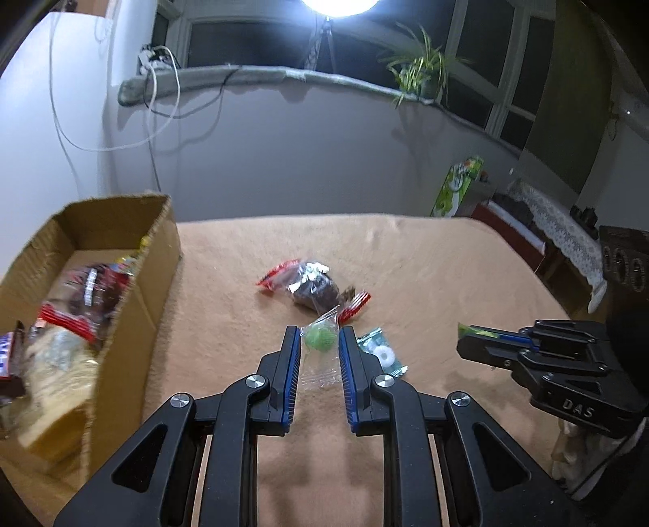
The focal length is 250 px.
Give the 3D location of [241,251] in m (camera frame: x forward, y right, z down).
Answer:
(0.243, -0.078, -0.019)

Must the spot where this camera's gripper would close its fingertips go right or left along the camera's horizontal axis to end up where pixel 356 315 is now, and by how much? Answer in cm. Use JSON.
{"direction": "right", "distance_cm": 3.2}

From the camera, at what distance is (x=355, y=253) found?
10.80 inches

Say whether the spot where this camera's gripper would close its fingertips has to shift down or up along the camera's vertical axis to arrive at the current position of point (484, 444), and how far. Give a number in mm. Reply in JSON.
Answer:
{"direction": "down", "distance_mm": 17}

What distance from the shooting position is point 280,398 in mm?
74

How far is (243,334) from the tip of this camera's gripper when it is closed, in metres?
0.076

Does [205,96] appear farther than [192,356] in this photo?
Yes

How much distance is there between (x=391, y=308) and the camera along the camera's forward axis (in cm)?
22.5

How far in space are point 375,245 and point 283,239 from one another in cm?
10.8

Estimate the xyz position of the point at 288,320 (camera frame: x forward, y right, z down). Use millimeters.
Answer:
(196, -25, 41)

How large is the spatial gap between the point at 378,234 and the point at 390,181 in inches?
21.57

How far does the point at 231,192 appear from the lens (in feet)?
2.105

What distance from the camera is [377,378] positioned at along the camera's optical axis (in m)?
0.079

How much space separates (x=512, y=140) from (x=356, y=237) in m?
2.259

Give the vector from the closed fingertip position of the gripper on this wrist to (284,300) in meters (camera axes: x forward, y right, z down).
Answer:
(0.079, -0.030, -0.009)

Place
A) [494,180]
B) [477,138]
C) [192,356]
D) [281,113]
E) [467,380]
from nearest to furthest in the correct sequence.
[192,356]
[467,380]
[281,113]
[477,138]
[494,180]

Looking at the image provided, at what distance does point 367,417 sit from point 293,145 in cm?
66.1

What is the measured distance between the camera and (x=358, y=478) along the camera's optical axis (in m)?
0.112

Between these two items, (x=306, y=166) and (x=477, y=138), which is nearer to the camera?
(x=306, y=166)

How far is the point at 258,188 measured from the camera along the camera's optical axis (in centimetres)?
66.0

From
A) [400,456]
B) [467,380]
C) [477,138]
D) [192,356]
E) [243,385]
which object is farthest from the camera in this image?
[477,138]

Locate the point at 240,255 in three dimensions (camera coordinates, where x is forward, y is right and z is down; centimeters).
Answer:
(23.9, -7.9, -1.4)

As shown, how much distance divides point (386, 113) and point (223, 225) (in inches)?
23.58

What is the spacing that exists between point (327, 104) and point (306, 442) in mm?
680

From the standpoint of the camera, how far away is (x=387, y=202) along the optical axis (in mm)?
834

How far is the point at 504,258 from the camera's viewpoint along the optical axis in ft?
1.115
